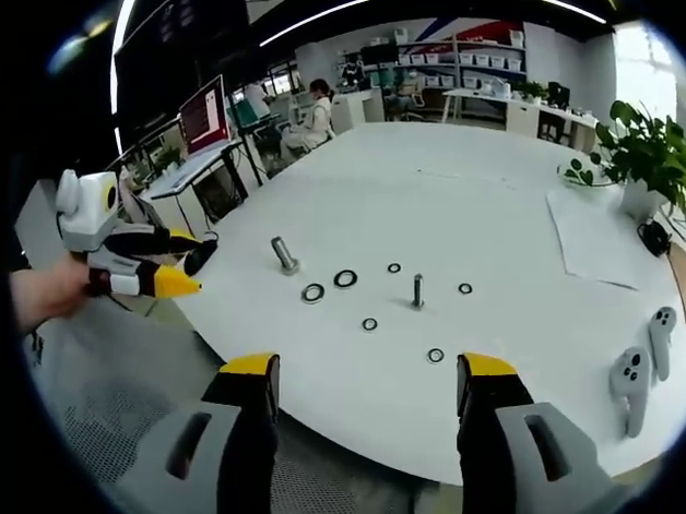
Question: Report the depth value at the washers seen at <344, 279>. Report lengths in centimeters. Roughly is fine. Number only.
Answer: 35

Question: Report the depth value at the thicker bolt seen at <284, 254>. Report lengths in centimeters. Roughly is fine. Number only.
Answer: 36

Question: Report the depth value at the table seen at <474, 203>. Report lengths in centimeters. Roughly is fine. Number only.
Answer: 41

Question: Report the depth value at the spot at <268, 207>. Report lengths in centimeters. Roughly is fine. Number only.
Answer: 59

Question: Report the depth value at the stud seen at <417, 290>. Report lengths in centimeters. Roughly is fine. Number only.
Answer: 26

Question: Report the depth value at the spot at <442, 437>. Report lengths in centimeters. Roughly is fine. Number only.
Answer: 16

